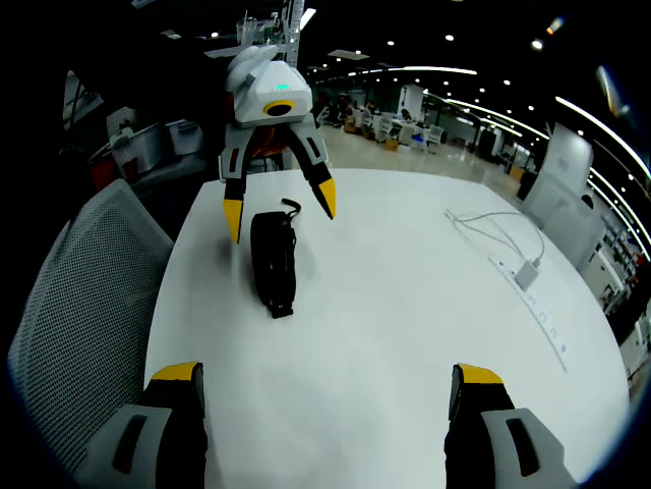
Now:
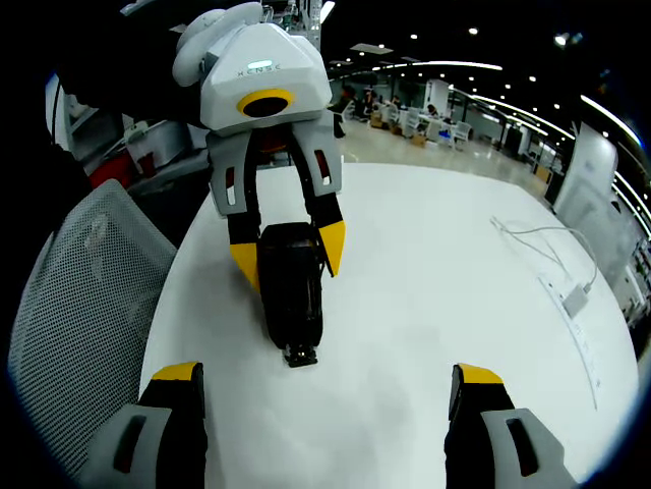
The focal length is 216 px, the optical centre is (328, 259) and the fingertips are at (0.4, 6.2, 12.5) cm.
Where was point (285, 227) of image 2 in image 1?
[269, 214]
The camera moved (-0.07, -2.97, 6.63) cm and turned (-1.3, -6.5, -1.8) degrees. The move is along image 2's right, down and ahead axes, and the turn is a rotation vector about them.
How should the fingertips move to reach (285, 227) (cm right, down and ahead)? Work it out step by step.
Same point in image 1: (269, 214)
Lens distortion: too large to triangulate
Depth ~ 16.3 cm
Right of the camera = (x - centre x) * depth / focal length = (285 - 328) * 16.3 / 216 = -3.2 cm
Down from the camera = (y - centre y) * depth / focal length = (227 - 259) * 16.3 / 216 = -2.4 cm
From the fingertips = (right, down, depth) - fingertips = (-3.2, -2.4, 16.3) - (0.4, 6.2, 12.5) = (-3.6, -8.6, 3.8) cm
Would closing now pinch that exact spot? no
